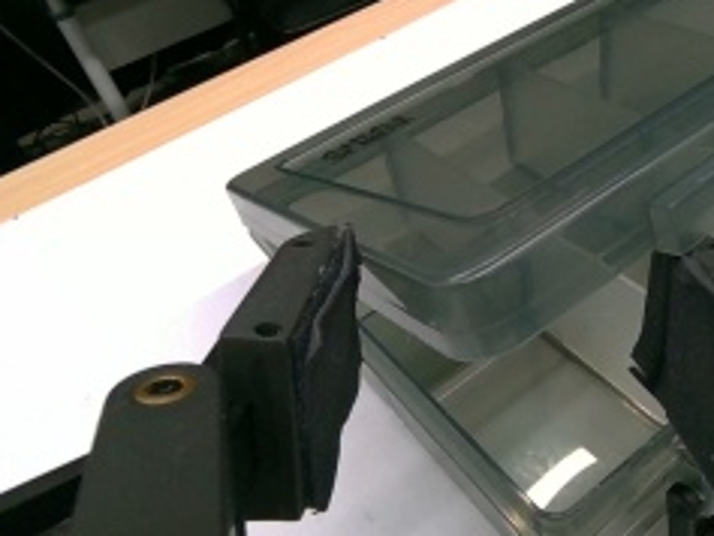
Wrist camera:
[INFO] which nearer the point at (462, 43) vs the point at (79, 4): the point at (462, 43)
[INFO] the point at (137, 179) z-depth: 314 mm
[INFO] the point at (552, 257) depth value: 86 mm
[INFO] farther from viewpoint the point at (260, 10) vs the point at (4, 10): the point at (4, 10)
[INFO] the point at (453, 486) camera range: 156 mm
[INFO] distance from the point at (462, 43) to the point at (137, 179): 170 mm
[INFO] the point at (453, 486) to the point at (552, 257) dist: 89 mm
